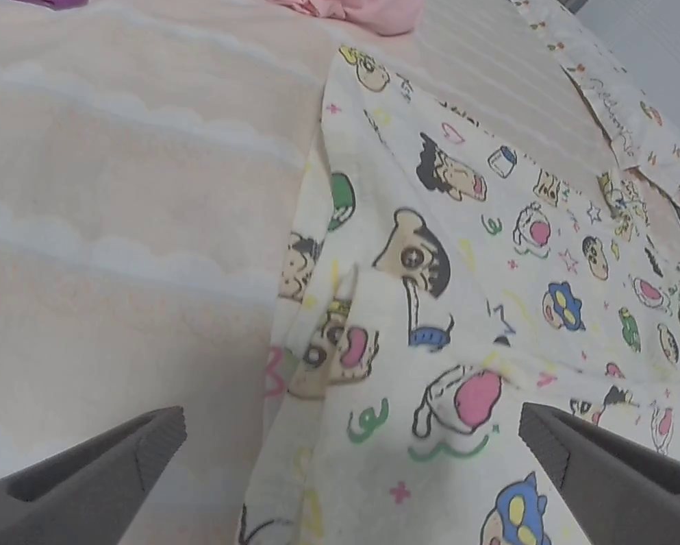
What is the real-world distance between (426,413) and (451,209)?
0.131 m

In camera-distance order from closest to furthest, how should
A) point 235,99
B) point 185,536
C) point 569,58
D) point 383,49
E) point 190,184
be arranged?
1. point 185,536
2. point 190,184
3. point 235,99
4. point 383,49
5. point 569,58

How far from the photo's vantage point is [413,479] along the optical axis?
0.120 metres

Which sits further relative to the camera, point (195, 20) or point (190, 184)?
point (195, 20)

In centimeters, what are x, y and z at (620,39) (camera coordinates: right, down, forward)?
(91.1, -73.2, 80.0)

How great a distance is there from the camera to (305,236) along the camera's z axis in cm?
16.4

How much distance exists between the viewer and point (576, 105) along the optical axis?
54.0 centimetres

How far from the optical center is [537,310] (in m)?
0.219

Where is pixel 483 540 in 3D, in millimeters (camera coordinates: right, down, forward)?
(55, 107, 117)

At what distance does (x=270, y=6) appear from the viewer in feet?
0.769

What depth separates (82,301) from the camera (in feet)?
0.367

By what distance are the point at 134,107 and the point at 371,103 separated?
13.8 centimetres

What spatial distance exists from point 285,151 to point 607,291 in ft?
1.000

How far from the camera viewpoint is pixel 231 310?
0.451 ft

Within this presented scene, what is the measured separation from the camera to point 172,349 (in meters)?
0.121

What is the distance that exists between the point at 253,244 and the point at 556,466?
0.135 meters

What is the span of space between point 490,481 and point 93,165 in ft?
0.702

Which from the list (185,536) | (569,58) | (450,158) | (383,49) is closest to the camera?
(185,536)

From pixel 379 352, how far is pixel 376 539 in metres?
0.065

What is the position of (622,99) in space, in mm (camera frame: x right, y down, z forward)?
(546, -321, 516)

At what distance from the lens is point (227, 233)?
0.149 m

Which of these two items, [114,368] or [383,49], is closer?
[114,368]

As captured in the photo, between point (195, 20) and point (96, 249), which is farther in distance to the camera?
point (195, 20)
